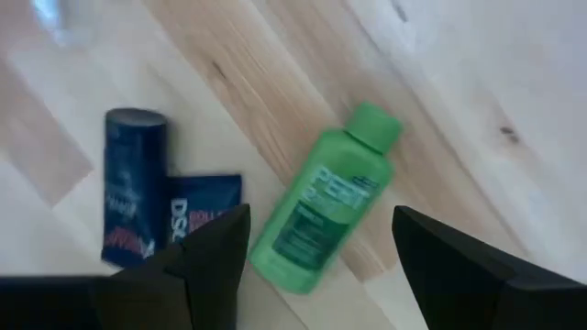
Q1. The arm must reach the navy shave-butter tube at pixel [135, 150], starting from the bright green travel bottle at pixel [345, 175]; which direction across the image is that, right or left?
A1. left

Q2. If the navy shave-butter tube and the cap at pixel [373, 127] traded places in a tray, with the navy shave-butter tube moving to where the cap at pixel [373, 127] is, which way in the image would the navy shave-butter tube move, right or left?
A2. right

